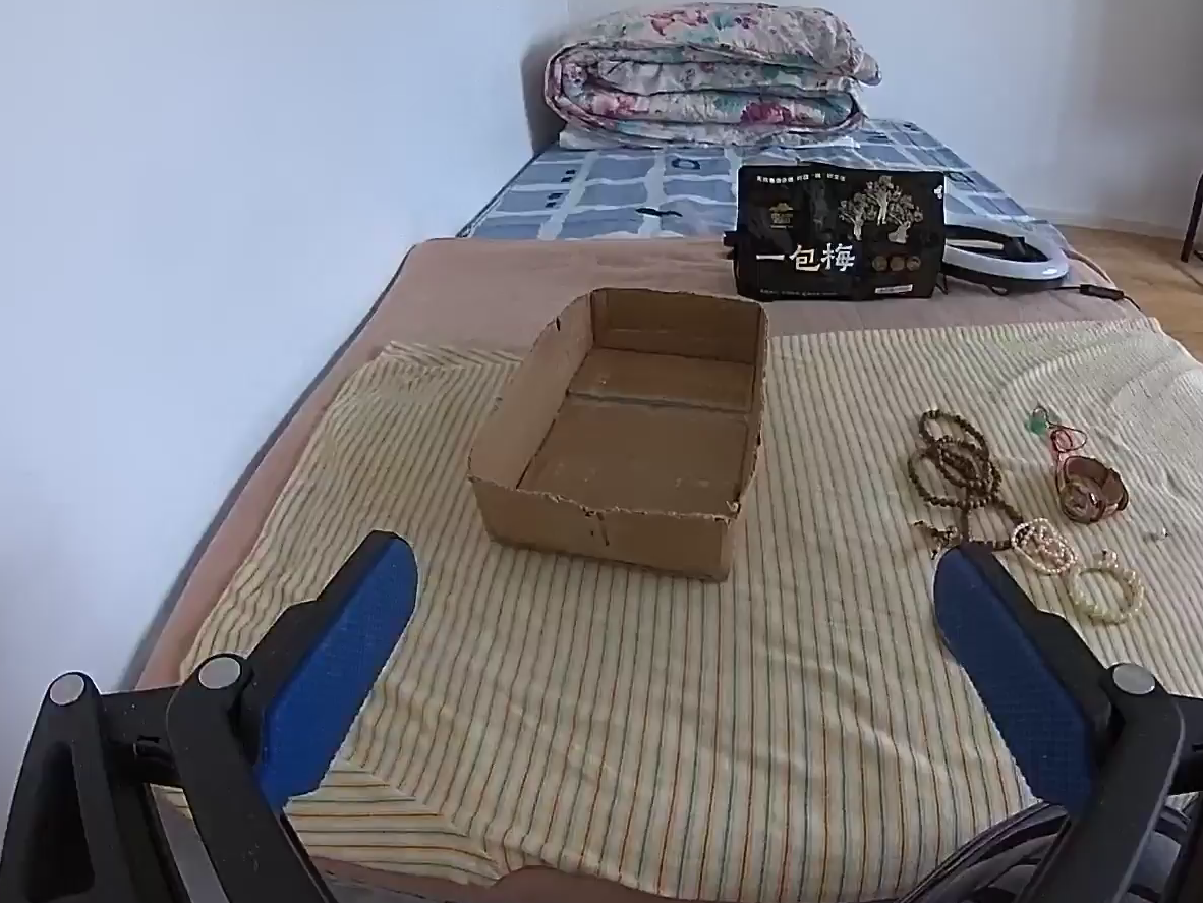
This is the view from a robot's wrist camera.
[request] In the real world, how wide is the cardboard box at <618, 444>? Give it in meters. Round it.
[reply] 0.19 m
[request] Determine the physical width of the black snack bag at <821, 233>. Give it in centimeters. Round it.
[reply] 15 cm
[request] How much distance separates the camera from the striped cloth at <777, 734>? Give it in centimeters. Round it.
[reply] 28 cm
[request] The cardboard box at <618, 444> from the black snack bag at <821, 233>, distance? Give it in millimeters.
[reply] 339 mm
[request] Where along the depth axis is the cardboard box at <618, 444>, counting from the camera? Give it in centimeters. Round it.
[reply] 48 cm
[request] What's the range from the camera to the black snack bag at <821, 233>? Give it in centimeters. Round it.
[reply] 66 cm
